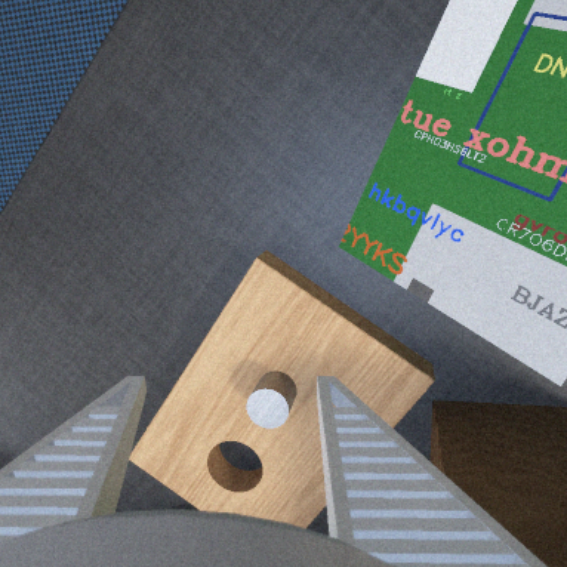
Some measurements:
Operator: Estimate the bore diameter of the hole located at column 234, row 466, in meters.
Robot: 0.03
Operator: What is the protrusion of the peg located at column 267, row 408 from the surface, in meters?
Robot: 0.02
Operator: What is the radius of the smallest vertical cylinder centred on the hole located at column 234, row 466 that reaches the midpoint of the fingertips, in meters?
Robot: 0.10
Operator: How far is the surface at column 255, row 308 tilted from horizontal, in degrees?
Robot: 0
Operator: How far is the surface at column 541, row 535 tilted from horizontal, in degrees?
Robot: 90
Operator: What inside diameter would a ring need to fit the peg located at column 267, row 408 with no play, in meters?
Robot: 0.02
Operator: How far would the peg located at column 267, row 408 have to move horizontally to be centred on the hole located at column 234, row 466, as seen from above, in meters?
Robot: 0.05
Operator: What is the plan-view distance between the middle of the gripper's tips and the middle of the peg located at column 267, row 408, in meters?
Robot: 0.05
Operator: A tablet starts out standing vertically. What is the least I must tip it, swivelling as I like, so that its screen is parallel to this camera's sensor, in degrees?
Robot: 73
